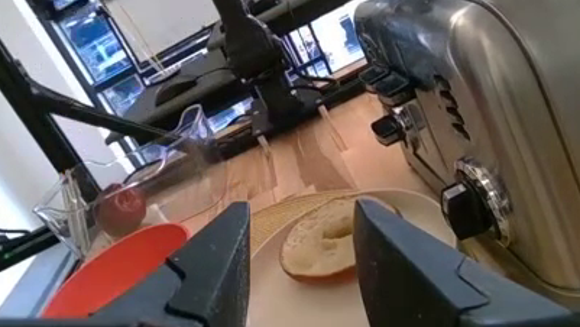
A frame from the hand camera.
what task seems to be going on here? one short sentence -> the gripper seems to be picking up or placing a piece of bread on a plate.
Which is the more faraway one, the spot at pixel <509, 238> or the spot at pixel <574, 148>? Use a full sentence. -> As for the spot at pixel <509, 238> and the spot at pixel <574, 148>, the farther away is the spot at pixel <509, 238>.
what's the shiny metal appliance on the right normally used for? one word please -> toasting
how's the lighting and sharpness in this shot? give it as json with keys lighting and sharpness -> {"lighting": "bright, with daylight from the windows", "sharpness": "a bit soft"}
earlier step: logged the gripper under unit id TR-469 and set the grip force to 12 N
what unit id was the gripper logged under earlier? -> it was TR-469
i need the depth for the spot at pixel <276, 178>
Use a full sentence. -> In camera coordinates, the spot at pixel <276, 178> has a depth of 63.2 centimeters.
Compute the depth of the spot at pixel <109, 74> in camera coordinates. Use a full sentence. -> Seen from the camera, the spot at pixel <109, 74> lies at a depth of 349.3 centimeters.
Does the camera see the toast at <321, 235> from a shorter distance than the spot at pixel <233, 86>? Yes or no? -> Yes
